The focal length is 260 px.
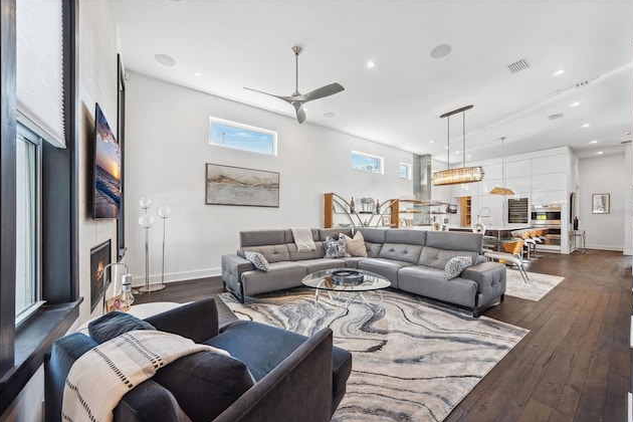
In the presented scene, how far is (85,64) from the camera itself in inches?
73.2

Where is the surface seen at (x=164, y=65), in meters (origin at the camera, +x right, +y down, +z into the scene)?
(-2.34, -2.23, 4.03)

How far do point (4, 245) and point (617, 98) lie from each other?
8.19m

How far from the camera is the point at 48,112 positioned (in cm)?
130

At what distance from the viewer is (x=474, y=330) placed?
268 centimetres

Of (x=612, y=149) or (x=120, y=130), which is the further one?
(x=612, y=149)

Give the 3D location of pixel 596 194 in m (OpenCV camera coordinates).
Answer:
(9.79, -0.58, 9.21)

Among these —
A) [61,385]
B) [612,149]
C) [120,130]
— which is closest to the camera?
[61,385]

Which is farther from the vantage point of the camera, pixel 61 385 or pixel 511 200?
pixel 511 200

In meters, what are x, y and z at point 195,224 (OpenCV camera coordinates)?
(-2.23, 0.25, 4.81)

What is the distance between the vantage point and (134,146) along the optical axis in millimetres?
4266

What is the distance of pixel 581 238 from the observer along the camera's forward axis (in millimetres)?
9260

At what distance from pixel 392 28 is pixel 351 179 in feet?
14.5

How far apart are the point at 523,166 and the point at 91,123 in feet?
36.9

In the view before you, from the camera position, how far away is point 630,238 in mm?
7866

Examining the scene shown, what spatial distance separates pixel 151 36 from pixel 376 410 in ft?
15.2

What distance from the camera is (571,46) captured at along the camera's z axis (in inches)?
135

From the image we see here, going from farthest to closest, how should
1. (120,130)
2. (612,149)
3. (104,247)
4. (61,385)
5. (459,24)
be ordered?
(612,149), (120,130), (459,24), (104,247), (61,385)

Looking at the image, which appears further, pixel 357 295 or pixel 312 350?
pixel 357 295

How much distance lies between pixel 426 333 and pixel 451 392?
87cm

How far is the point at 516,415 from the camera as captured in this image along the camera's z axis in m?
1.58

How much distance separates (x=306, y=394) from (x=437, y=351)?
1731 millimetres

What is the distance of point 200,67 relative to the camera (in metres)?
4.06
